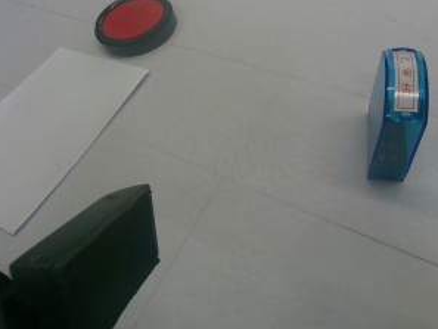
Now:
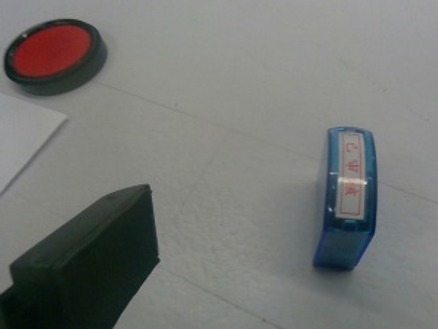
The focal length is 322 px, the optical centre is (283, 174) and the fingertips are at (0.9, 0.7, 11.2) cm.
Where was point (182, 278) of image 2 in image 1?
[254, 190]
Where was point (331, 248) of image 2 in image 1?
[385, 150]
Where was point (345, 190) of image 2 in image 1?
[401, 90]
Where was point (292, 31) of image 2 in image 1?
out of view
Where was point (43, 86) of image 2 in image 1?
[127, 47]
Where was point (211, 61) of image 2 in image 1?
[267, 22]
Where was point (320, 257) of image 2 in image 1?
[376, 164]
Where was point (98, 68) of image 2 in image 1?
[170, 33]
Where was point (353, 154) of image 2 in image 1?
[406, 64]
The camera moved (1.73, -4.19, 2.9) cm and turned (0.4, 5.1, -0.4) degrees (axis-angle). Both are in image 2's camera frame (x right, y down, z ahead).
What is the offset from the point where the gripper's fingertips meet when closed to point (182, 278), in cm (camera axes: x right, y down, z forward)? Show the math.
Match in image 1: (254, 190)
Lens distortion: small
With the camera's turn undone = (254, 190) rotated by (-0.4, -5.1, 0.4) degrees = (225, 192)
Disparity in y = 192 - 278 = -86 px
Pixels from centre = 192 - 174 = 18 px
Depth = (focal length * move down - pixels from centre * move ahead) / disparity = (322 * (-4.19) - 18 * 2.9) / (-86) = (-1349.18 - 52.2) / (-86) = -1401.38 / (-86) = 16.3 cm
Right of the camera = (x - centre x) * depth / focal length = (182 - 283) * 16.3 / 322 = -5.1 cm
Down from the camera = (y - centre y) * depth / focal length = (278 - 174) * 16.3 / 322 = 5.3 cm
From the fingertips = (right, down, depth) - fingertips = (-5.1, 5.3, 16.3) - (0.9, 0.7, 11.2) = (-6.0, 4.6, 5.1) cm
Is that point where the fingertips would close? no
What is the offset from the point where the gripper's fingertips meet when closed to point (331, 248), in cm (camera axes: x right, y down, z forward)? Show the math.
Match in image 1: (385, 150)
Lens distortion: small
With the camera's turn undone = (385, 150) rotated by (-0.4, -5.1, 0.4) degrees = (354, 153)
Disparity in y = 153 - 248 = -95 px
Pixels from centre = 153 - 174 = -21 px
Depth = (focal length * move down - pixels from centre * move ahead) / disparity = (322 * (-4.19) - (-21) * 2.9) / (-95) = (-1349.18 - (-60.9)) / (-95) = -1288.28 / (-95) = 13.6 cm
Right of the camera = (x - centre x) * depth / focal length = (331 - 283) * 13.6 / 322 = 2.0 cm
Down from the camera = (y - centre y) * depth / focal length = (248 - 174) * 13.6 / 322 = 3.1 cm
From the fingertips = (right, down, depth) - fingertips = (2.0, 3.1, 13.6) - (0.9, 0.7, 11.2) = (1.1, 2.4, 2.4) cm
Is that point where the fingertips would close? no
